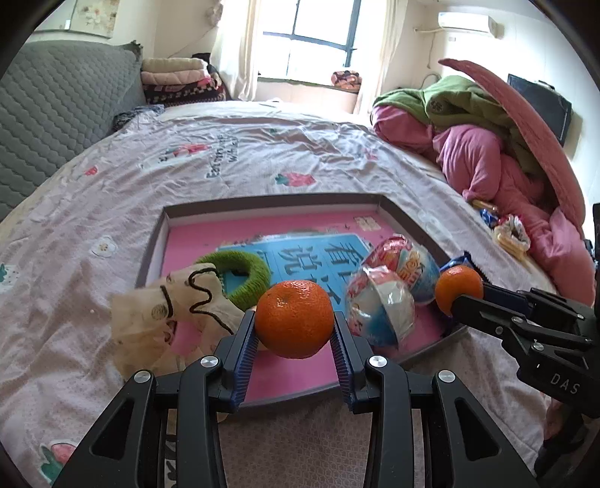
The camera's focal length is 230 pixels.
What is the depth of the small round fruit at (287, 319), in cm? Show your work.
True span ~ 3.7 cm
Opposite edges: (254, 319), (334, 319)
Span in the image = 334 - 254 = 80 px
Depth = focal length * true span / span in the image = 230 * 3.7 / 80 = 10.6 cm
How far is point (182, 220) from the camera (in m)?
0.254
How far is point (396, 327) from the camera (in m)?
0.136
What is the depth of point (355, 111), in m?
2.512
